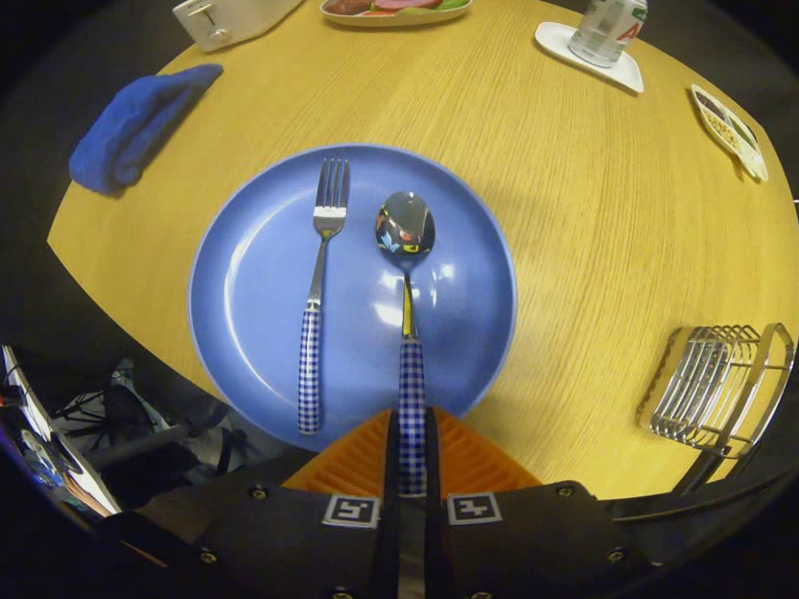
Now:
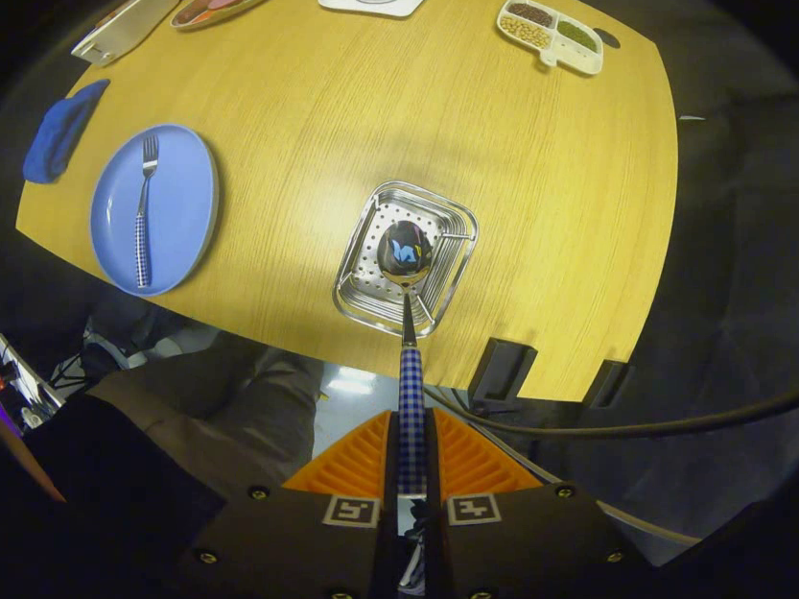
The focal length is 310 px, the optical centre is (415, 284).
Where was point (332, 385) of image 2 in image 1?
hidden
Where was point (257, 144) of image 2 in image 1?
[537, 229]
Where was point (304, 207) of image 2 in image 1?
[606, 339]
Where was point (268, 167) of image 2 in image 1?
[558, 272]
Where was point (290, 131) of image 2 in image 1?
[581, 221]
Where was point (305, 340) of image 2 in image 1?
hidden
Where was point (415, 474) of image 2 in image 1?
on the gripper
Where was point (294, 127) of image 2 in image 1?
[586, 217]
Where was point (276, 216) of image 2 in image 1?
[569, 349]
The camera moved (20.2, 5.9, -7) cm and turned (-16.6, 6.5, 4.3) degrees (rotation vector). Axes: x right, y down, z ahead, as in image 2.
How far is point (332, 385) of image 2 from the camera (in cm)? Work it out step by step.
Match in image 1: hidden, so can't triangulate
Estimated depth ≈ 93.8 cm
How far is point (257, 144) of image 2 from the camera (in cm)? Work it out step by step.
Match in image 1: (537, 229)
Lens distortion: too large to triangulate
Estimated depth ≈ 23.8 cm
